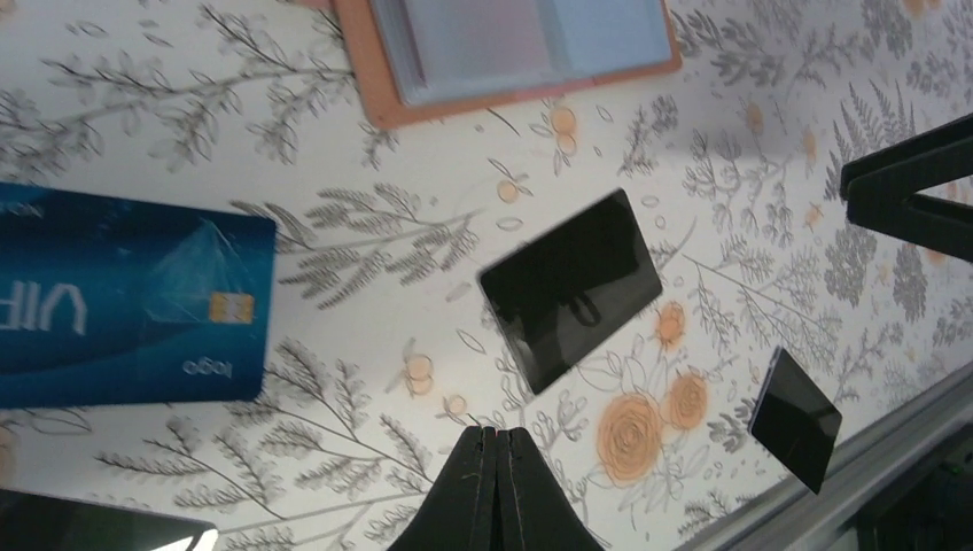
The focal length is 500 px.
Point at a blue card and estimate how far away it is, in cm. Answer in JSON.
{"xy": [126, 299], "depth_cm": 12.9}
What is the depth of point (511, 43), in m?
0.178
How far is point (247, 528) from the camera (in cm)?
14.2
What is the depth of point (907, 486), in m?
0.330
